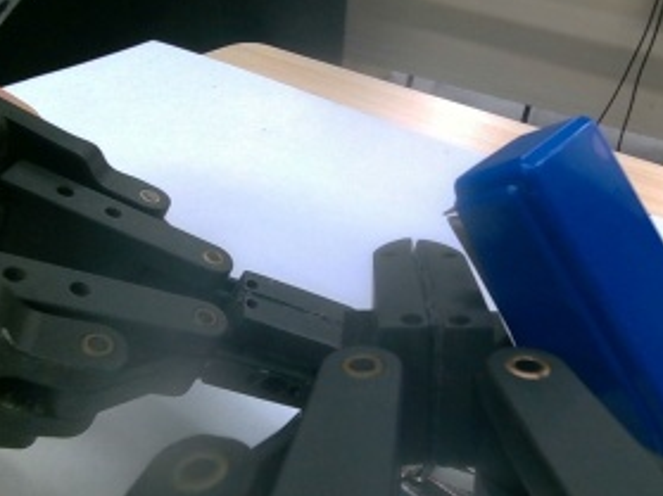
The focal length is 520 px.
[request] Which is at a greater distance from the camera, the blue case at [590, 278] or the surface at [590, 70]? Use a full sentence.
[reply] Measured from the camera, the farther of the blue case at [590, 278] and the surface at [590, 70] is the surface at [590, 70].
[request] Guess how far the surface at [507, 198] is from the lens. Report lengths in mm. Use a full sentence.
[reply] In this image, the depth of the surface at [507, 198] is roughly 70 millimeters.
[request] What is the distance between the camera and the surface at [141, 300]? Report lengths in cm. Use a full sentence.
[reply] Seen from the camera, the surface at [141, 300] lies at a depth of 10.0 centimeters.
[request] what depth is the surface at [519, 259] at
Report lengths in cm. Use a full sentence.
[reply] In camera coordinates, the surface at [519, 259] has a depth of 7.1 centimeters.
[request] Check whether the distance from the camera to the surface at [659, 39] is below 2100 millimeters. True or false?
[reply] True.
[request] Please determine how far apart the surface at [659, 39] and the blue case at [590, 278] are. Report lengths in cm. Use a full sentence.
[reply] The blue case at [590, 278] lies at a distance from the surface at [659, 39] of about 131.1 centimeters.
